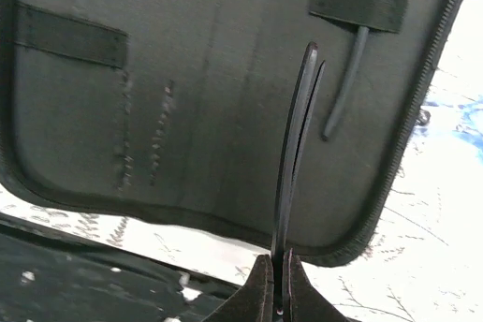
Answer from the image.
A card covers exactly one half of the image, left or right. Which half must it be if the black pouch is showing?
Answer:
Right
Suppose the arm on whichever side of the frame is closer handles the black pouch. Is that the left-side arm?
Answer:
Yes
